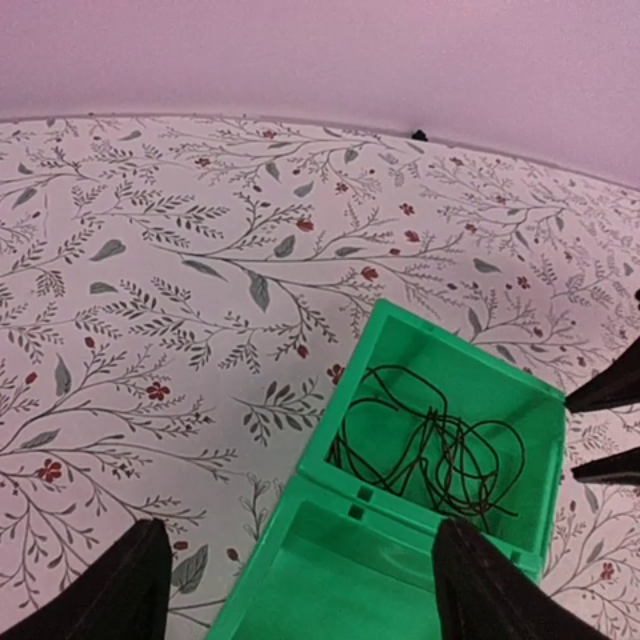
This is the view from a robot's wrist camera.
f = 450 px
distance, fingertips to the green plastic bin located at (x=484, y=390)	217mm.
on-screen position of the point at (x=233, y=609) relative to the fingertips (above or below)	Below.
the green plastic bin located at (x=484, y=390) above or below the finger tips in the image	Above.
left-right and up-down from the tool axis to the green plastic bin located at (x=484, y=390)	118mm to the right, then 76mm down.
